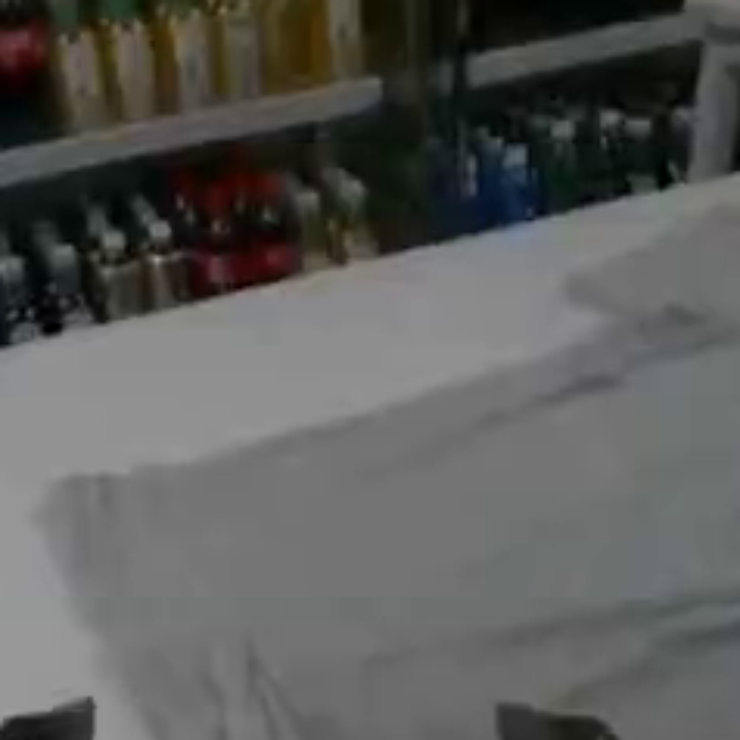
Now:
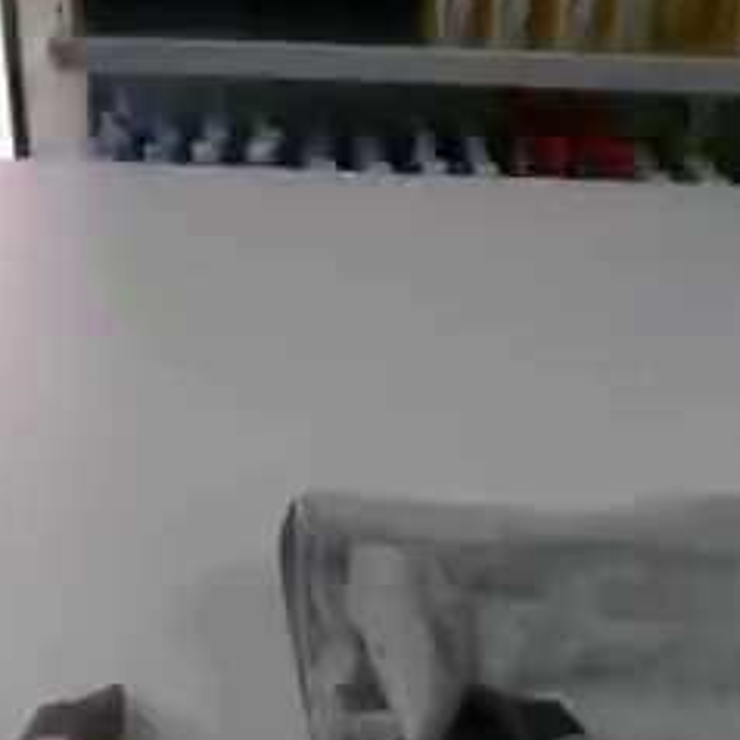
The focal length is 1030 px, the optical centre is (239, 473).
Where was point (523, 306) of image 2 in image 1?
[266, 436]
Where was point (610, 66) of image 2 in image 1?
[236, 116]
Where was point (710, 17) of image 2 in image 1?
[307, 53]
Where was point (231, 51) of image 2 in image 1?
out of view
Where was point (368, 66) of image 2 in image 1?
[25, 167]
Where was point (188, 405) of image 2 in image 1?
[42, 629]
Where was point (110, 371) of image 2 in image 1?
out of view
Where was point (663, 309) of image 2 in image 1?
[370, 405]
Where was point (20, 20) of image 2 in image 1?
out of view
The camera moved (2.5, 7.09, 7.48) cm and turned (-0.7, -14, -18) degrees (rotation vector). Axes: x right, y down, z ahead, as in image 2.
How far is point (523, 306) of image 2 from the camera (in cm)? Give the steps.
Match in image 1: (266, 436)
Lens distortion: small
With the camera's turn undone = (266, 436) rotated by (0.7, 14, 18) degrees = (533, 473)
Parallax in y = 473 − 306 = 167 px
Pixels from centre = 473 − 473 = 0 px
Depth = (focal length × move down − pixels from centre × move ahead) / parallax = (1030 × 7.09 − 0 × 7.48) / 167 = (7302.7 − 0) / 167 = 7302.7 / 167 = 43.7 cm
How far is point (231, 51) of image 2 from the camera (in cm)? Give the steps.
Match in image 1: out of view, so can't triangulate
Depth by eye ≈ 121.2 cm
